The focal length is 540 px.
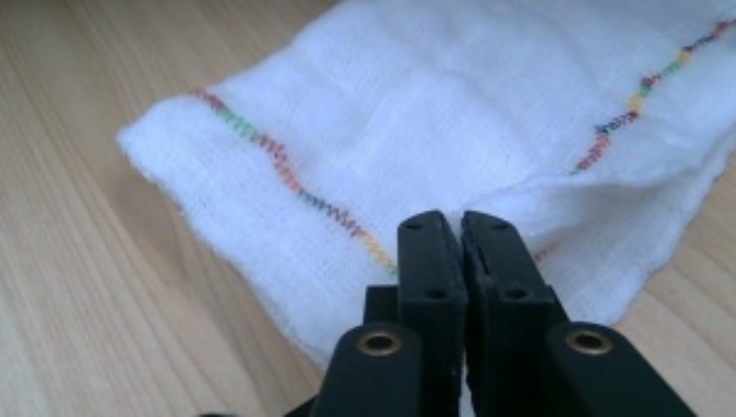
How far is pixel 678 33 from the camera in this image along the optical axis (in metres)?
0.201

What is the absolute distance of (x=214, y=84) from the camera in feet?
0.619

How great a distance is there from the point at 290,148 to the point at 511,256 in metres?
0.091

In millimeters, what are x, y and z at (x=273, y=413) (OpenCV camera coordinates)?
(-23, 51, 133)

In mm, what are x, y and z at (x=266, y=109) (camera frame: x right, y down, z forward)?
(-31, -30, 168)

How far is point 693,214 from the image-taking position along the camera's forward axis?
168 millimetres

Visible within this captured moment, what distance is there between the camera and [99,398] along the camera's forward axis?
13.4cm

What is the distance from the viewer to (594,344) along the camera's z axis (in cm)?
6.8

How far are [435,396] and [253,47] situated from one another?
159 millimetres

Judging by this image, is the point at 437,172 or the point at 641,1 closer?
the point at 437,172

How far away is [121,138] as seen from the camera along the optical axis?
0.502 feet

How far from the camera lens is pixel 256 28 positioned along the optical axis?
0.671 ft

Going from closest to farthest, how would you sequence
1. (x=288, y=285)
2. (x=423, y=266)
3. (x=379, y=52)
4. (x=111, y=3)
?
(x=423, y=266)
(x=288, y=285)
(x=379, y=52)
(x=111, y=3)

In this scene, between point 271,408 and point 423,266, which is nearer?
point 423,266

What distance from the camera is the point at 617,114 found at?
17.7 cm

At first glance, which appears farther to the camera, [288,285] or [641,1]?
[641,1]

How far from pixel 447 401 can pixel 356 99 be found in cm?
11.7

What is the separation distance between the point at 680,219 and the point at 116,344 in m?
0.170

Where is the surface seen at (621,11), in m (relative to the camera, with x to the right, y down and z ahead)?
(0.101, -0.079, 0.205)

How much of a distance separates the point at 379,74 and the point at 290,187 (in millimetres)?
55

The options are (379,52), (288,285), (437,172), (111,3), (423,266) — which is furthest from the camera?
(111,3)

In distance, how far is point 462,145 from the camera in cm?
16.5

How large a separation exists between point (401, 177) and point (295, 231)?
0.039 m
